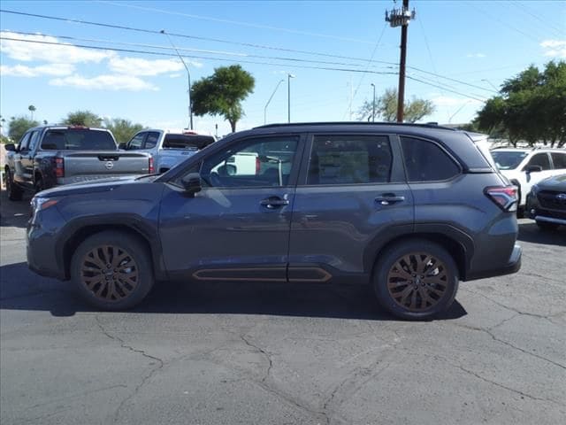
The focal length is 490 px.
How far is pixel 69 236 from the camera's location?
192 inches

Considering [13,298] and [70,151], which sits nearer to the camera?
[13,298]

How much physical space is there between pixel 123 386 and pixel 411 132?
346 cm

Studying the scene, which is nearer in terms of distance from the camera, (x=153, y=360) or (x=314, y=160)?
(x=153, y=360)

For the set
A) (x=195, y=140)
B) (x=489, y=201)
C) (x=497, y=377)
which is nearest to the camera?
(x=497, y=377)

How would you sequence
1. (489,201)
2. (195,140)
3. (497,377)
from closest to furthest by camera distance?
(497,377) < (489,201) < (195,140)

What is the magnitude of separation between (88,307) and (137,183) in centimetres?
144

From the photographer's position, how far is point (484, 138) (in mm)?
5105

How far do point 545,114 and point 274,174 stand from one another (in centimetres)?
3201

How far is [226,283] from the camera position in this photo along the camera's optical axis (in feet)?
19.6

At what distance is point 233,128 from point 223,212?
44.2 m

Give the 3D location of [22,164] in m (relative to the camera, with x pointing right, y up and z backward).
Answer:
(-6.42, 1.19, -11.98)

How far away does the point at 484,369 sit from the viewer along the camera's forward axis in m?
3.79

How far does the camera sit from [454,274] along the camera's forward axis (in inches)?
186

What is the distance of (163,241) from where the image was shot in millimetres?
4777

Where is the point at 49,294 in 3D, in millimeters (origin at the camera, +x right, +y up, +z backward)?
(-2703, -945, -5613)

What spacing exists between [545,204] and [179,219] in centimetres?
798

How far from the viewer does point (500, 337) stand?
14.5 feet

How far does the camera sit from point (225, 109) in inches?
1773

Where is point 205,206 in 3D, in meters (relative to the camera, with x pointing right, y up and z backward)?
(-0.75, 0.06, -4.72)

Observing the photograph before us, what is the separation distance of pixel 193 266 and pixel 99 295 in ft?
3.42

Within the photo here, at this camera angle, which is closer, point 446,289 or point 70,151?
point 446,289

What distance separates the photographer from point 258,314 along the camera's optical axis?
4957mm
